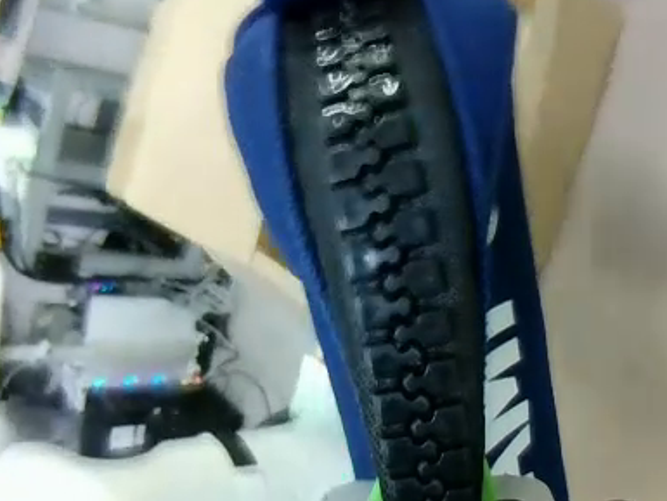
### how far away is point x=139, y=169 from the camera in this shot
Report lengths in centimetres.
55.0 centimetres.

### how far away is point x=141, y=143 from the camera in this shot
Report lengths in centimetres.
55.2 centimetres.

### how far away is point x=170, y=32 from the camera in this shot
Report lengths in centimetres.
54.1 centimetres.

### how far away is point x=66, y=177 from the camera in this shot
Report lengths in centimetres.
176.8 centimetres.

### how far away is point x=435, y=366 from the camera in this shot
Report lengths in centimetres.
9.0 centimetres.

